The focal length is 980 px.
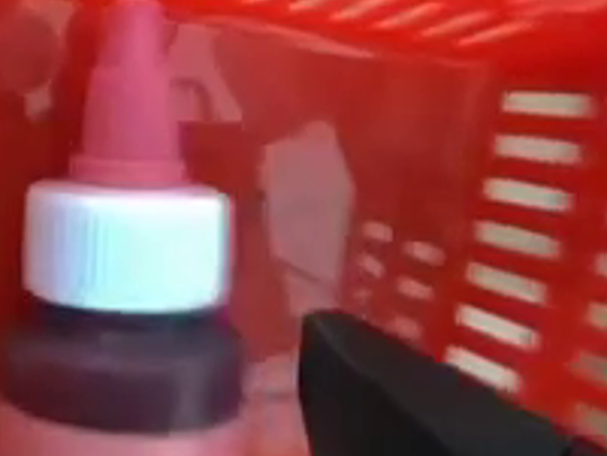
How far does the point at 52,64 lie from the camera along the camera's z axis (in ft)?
0.468

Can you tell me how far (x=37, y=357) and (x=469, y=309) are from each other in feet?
0.269

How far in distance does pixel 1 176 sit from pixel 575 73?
0.087 meters

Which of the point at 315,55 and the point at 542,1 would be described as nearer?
the point at 542,1

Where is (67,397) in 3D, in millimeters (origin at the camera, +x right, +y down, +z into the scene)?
(-27, 20, 111)

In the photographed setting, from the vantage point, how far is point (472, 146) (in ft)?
0.560

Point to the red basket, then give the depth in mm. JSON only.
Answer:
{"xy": [16, 25], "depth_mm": 140}

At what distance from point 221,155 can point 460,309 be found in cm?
4.8

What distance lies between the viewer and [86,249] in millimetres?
112

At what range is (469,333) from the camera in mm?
170

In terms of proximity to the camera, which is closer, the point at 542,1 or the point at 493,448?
the point at 493,448

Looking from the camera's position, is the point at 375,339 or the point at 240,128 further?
the point at 240,128

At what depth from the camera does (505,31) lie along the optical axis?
15.1cm

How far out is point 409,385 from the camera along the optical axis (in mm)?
90

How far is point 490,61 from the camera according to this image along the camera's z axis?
16.5 cm

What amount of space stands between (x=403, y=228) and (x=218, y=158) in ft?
0.111

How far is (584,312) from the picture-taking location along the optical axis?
6.06 inches

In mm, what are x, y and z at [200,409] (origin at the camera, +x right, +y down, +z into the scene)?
(-12, 21, 116)
